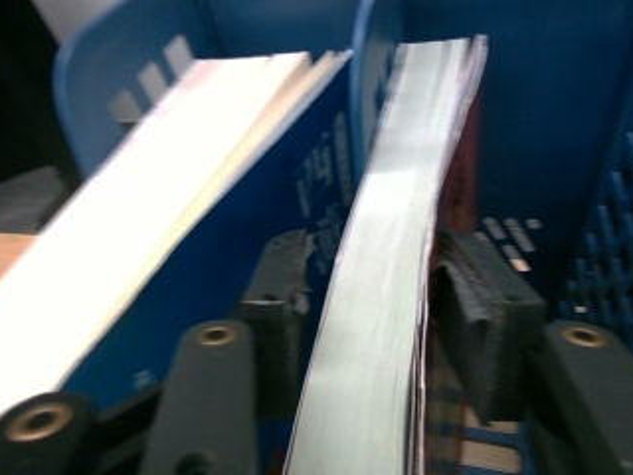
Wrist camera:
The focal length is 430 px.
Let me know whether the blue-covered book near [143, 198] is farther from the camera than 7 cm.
Yes
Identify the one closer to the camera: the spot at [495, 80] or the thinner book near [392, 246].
The thinner book near [392, 246]
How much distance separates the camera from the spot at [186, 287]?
10.7 cm
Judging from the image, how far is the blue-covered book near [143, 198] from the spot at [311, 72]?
7.2 cm
